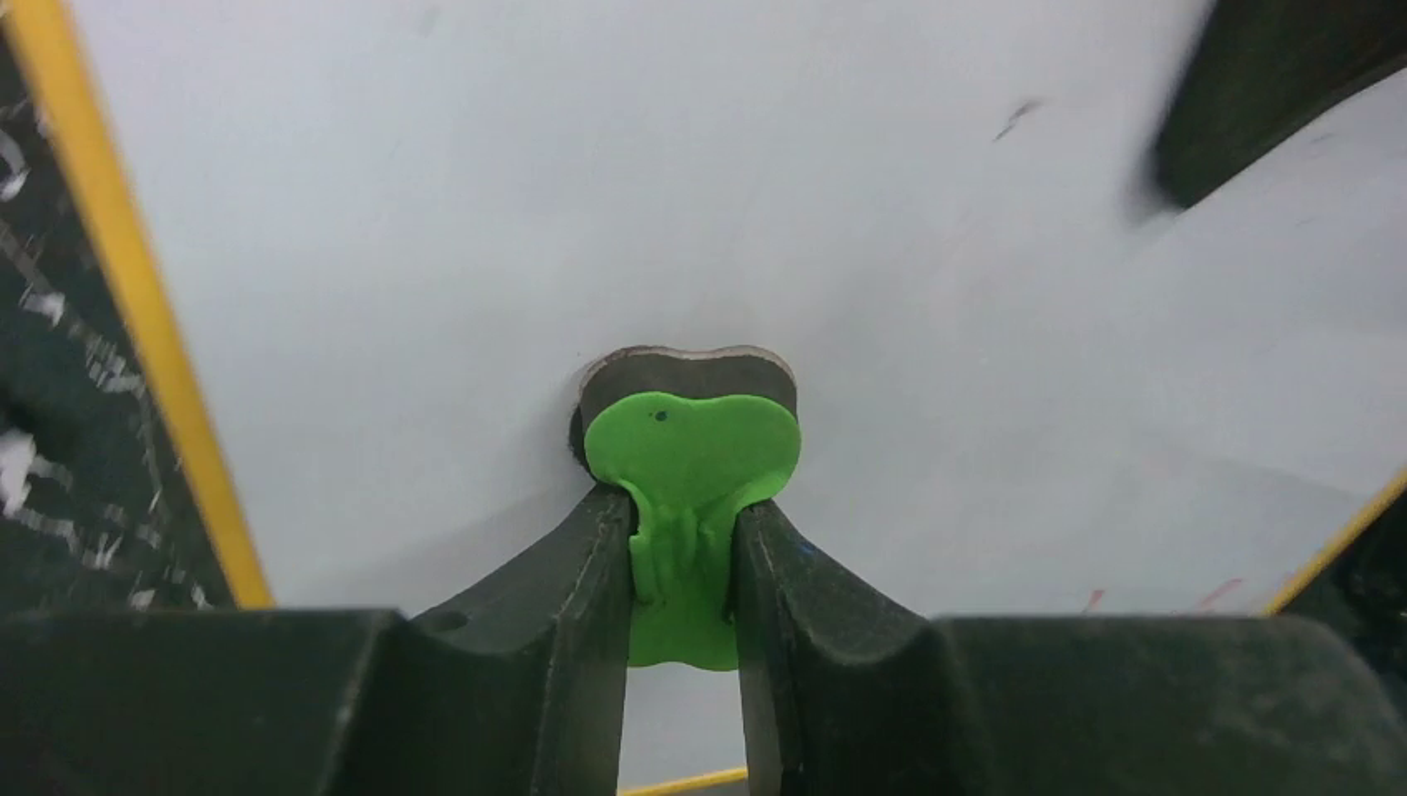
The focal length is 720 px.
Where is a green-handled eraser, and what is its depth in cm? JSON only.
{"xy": [691, 431], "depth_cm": 12.0}
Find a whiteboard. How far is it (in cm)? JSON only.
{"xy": [472, 191], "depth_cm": 11.4}
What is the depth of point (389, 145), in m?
0.108
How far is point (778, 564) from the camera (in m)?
0.095
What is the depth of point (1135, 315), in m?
0.154
